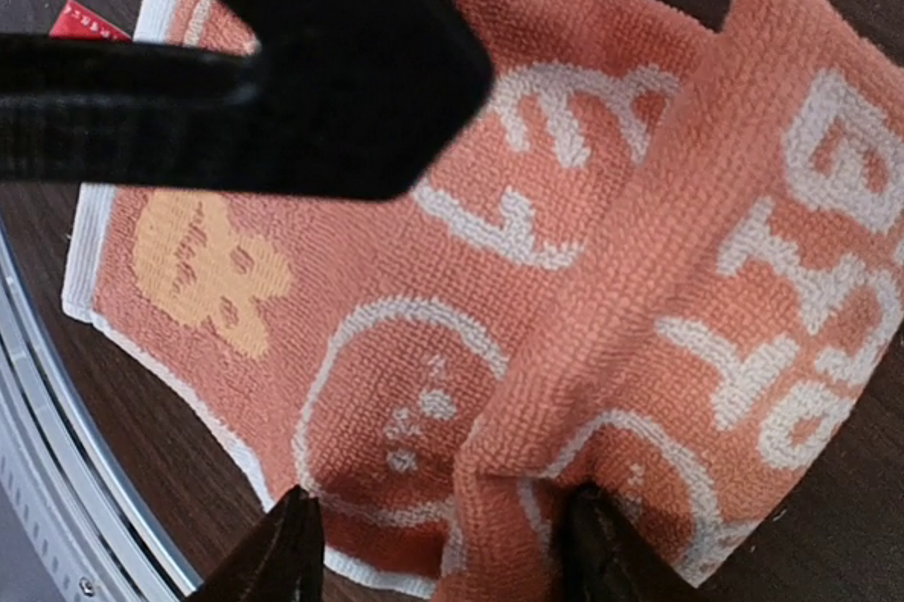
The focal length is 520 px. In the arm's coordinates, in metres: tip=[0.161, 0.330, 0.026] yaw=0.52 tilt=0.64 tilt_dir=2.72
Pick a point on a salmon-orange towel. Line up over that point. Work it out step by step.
Salmon-orange towel: pixel (641, 290)
Spot straight below the gripper: (441, 514)
Offset right in the image ≈ 0.038 m
Offset up in the image ≈ 0.044 m
Image right, in the arm's axes = (cos(yaw), sin(yaw)) = (cos(0.52), sin(0.52)) = (0.868, 0.497)
Image up, in the arm's axes = (-sin(yaw), cos(yaw)) = (-0.497, 0.868)
Move = offset right · image right + offset up · image up = 0.038 · (0.868, 0.497) + 0.044 · (-0.497, 0.868) = (0.011, 0.057) m
Target = tip + move = (0.161, 0.330) + (0.011, 0.057) = (0.172, 0.387) m
Distance to move = √(0.011² + 0.057²) = 0.058 m
Lined up to begin with (within 0.02 m)? 0.058 ≥ 0.02, so no
